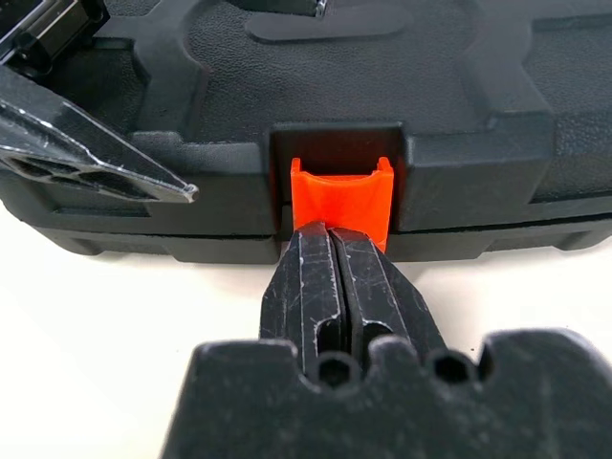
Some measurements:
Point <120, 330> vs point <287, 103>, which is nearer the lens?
Point <287, 103>.
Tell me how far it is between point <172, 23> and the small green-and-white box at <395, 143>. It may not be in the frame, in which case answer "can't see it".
can't see it
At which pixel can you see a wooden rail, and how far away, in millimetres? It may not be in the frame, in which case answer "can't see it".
can't see it
